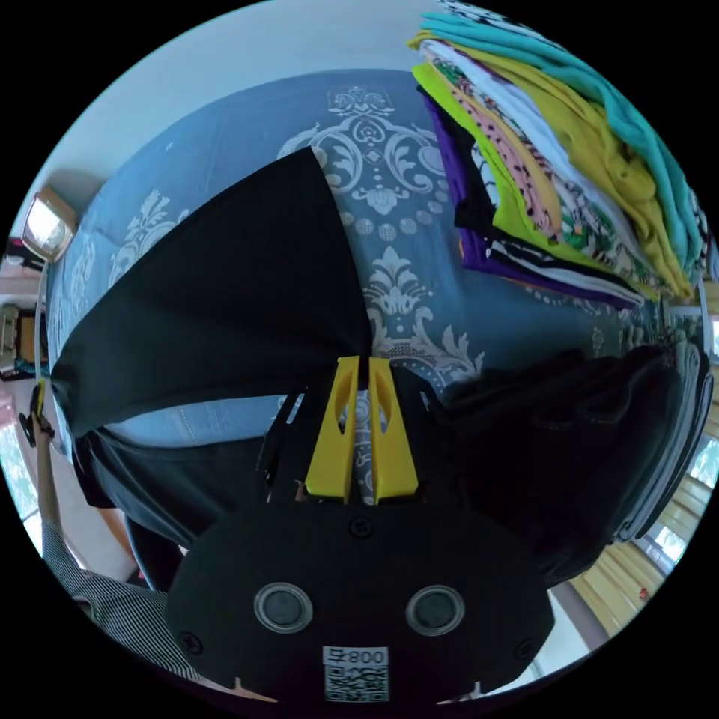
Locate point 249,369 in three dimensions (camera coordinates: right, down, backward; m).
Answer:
(-0.145, 0.005, -0.250)

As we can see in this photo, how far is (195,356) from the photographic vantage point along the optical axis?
9.73 inches

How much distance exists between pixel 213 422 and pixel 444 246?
411 mm

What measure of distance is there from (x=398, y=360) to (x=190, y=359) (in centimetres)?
29.4

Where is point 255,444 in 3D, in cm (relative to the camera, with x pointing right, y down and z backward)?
(-14.8, 11.0, -26.2)

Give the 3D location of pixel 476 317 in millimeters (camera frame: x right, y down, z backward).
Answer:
(150, -62, -247)

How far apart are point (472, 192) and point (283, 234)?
233 millimetres

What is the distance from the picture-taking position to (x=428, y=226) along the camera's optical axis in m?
0.235

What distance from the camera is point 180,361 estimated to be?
0.813ft

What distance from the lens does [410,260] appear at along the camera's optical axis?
0.240 m

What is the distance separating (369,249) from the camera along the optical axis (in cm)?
23.9

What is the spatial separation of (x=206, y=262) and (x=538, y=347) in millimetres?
505

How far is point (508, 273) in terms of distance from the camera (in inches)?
7.72

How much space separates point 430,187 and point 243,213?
272 millimetres

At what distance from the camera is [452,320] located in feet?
0.811

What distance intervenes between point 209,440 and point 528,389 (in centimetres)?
42.6

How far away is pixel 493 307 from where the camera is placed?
245 millimetres

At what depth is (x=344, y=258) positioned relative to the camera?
237 millimetres
